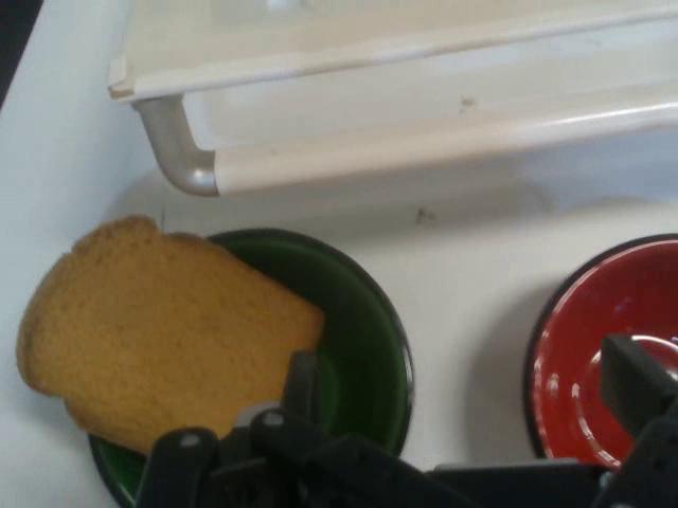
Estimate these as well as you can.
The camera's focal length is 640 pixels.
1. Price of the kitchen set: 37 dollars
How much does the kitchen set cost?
37 dollars
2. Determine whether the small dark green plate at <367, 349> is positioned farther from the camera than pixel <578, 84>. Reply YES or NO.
NO.
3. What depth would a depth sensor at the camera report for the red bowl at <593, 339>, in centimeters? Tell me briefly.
Close to 34.7 cm.
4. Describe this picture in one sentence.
A toy-like slice of bread rests on a green bowl beside a red bowl on a white surface, with a pale handle above and black gripper parts in front.
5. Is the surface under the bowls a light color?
Yes, the surface is white.
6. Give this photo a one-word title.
Bread
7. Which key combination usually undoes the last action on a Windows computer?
Ctrl+Z
